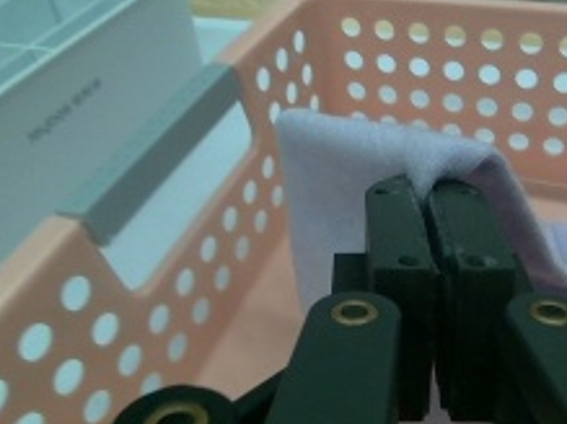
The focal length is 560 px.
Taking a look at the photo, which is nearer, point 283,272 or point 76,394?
point 76,394

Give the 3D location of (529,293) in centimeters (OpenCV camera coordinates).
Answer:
(3.3, 1.1, 7.1)

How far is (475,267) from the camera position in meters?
0.072

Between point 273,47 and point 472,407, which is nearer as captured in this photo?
point 472,407

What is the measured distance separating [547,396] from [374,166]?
0.234 ft

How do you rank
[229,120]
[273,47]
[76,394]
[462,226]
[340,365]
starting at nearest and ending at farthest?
[340,365] < [462,226] < [76,394] < [273,47] < [229,120]

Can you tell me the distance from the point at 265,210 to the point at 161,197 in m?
0.078

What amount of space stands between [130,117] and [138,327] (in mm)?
144

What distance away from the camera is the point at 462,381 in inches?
2.99

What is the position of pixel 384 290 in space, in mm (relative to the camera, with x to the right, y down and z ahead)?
(14, 11, 77)

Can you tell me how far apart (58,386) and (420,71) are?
0.175 m

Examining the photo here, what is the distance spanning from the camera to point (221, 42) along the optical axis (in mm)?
394

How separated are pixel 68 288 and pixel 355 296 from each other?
10.2 cm

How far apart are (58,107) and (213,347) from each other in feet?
0.393

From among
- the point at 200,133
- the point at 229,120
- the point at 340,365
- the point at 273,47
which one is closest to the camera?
the point at 340,365

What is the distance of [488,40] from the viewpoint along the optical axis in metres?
0.212

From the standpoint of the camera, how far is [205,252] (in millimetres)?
200

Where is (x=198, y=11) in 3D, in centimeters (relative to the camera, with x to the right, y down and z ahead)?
(-6.8, -16.5, 47.4)

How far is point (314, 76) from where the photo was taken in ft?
0.812

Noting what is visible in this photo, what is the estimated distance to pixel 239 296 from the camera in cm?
22.2

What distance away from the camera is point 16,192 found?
240mm

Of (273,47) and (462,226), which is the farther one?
(273,47)

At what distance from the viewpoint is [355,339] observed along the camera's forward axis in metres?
0.065
